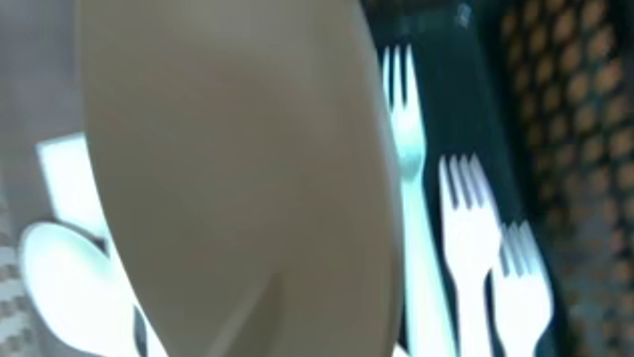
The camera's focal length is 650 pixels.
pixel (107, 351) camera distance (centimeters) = 26
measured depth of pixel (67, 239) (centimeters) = 26
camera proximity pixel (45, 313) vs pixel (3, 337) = pixel (3, 337)
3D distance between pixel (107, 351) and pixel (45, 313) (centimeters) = 3
